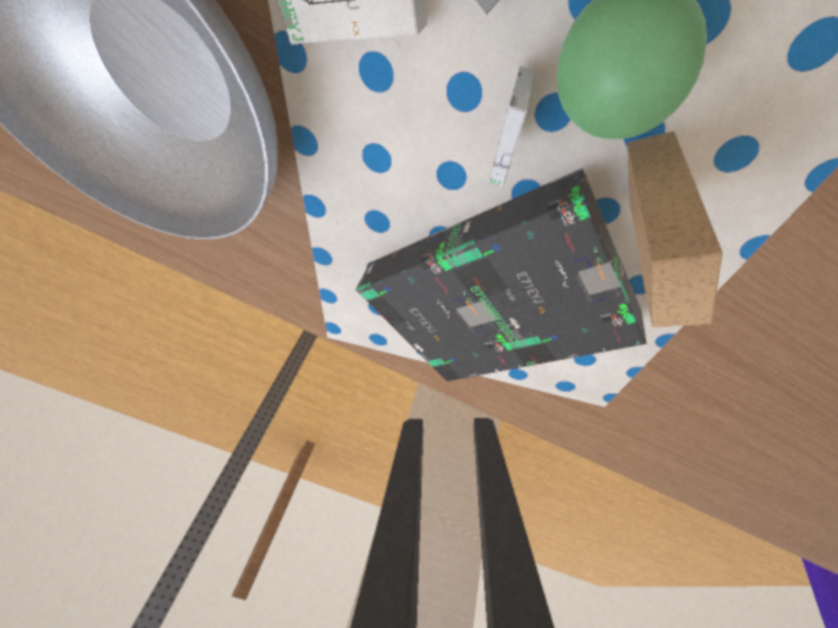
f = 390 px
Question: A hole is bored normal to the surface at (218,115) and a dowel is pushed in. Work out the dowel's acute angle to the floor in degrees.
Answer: 90°

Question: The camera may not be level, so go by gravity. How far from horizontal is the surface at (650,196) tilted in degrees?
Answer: 90°

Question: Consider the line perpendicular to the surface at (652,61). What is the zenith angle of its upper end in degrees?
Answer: 22°

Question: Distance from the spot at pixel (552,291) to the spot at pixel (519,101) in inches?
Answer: 4.9 inches

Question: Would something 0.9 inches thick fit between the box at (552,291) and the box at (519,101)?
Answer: yep

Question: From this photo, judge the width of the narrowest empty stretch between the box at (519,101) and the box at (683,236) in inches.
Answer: 2.4 inches

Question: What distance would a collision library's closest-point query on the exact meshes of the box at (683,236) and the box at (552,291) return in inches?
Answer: 0.7 inches

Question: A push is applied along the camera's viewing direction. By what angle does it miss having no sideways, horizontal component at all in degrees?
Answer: 50°

